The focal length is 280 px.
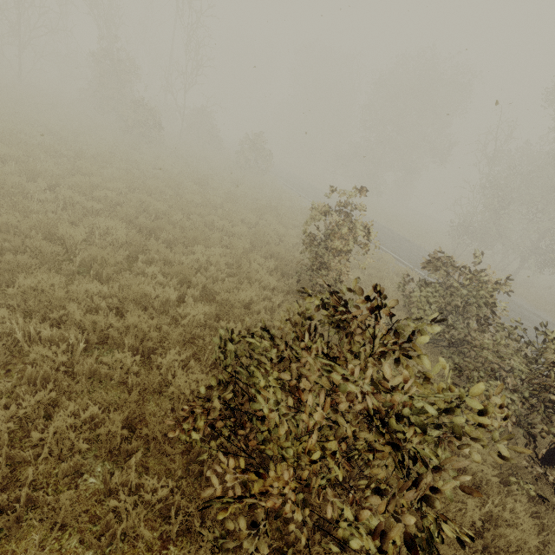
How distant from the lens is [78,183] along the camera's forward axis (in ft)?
27.9

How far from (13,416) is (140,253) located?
4.40m

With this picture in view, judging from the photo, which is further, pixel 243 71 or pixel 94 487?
pixel 243 71

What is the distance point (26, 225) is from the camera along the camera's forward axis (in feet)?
18.9

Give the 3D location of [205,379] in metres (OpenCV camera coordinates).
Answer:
(-1.07, 1.52, 4.15)

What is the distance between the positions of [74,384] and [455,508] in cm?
527

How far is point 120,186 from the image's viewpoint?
9.38m

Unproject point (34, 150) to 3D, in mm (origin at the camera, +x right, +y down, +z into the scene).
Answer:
(-8327, -4349, 9500)

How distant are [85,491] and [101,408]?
2.82 feet

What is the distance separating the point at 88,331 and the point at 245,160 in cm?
2114

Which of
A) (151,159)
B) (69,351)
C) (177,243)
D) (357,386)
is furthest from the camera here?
(151,159)

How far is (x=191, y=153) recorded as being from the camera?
20.8 meters

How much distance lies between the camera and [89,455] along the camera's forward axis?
3.19m

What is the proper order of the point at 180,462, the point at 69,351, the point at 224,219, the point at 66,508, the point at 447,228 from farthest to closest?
the point at 447,228, the point at 224,219, the point at 69,351, the point at 180,462, the point at 66,508

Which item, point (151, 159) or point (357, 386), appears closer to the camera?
point (357, 386)

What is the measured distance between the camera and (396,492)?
1.50 m

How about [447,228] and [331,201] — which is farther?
[447,228]

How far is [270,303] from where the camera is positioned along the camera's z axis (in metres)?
6.73

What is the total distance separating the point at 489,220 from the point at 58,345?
25479mm

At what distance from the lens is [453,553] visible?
3.45 m

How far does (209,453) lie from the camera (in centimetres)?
342

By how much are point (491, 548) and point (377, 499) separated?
3942mm
